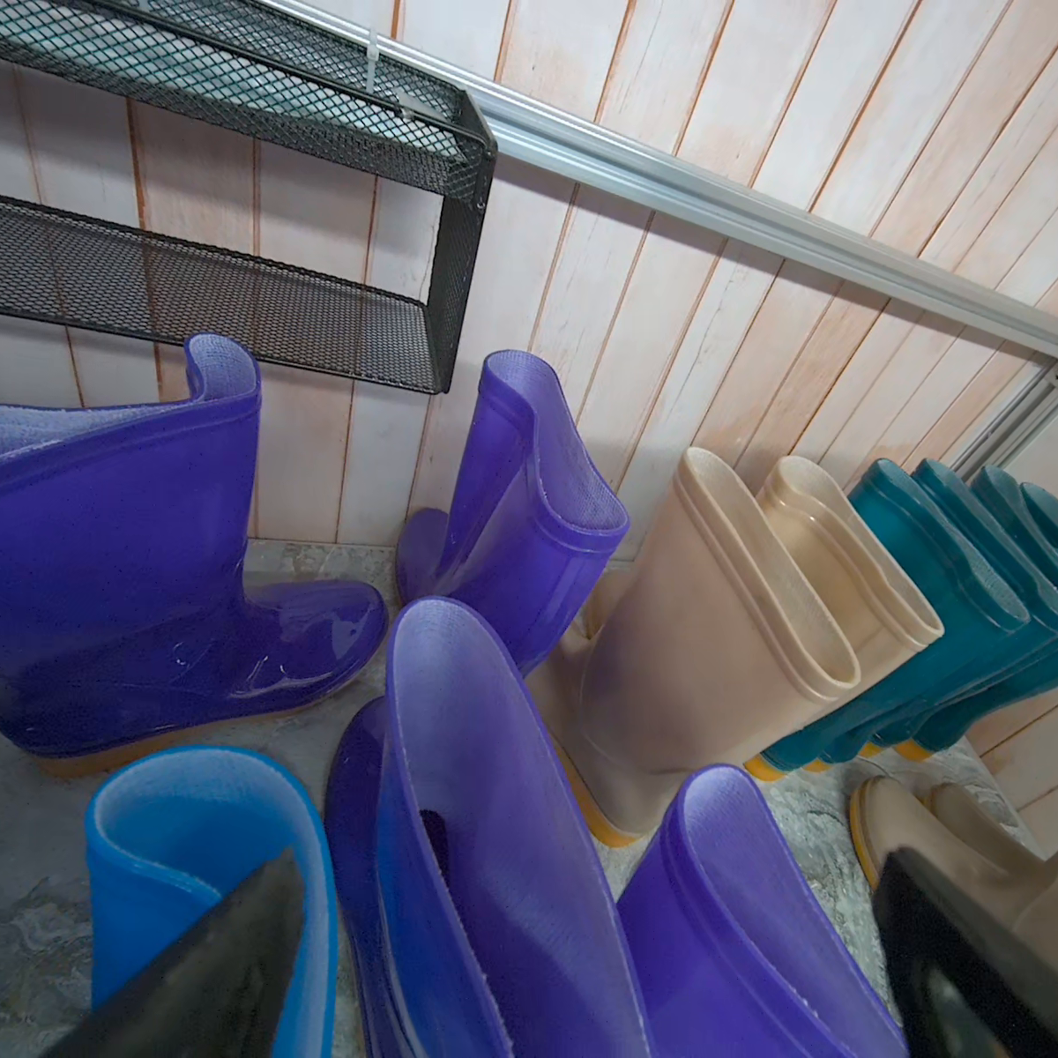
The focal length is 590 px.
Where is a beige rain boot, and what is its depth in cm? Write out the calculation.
Position in the image: (871, 597)
Edges: (798, 457), (899, 665)
Size in the image = sqrt((899 - 798)^2 + (665 - 457)^2) = 231 px
Actual size: about 14.3 cm
Distance from the camera = focal length * actual size / size in the image = 590 * 14.3 / 231 = 36.5 cm
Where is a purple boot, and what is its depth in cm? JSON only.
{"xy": [42, 534], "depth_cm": 23.7}
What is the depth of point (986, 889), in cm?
47.9
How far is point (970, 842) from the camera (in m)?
0.551
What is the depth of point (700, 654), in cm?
34.8
